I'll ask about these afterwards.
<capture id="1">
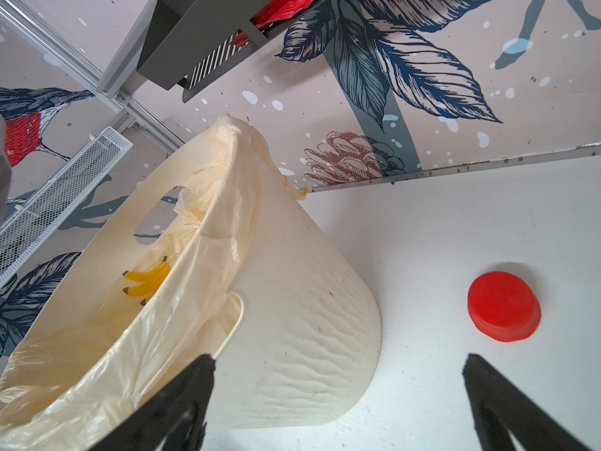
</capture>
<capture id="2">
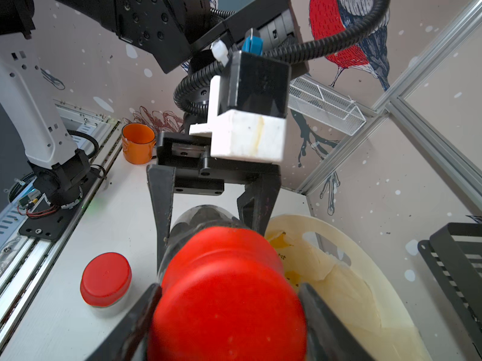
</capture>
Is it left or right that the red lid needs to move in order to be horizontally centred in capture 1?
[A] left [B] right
A
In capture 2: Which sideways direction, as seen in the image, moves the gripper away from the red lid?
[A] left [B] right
B
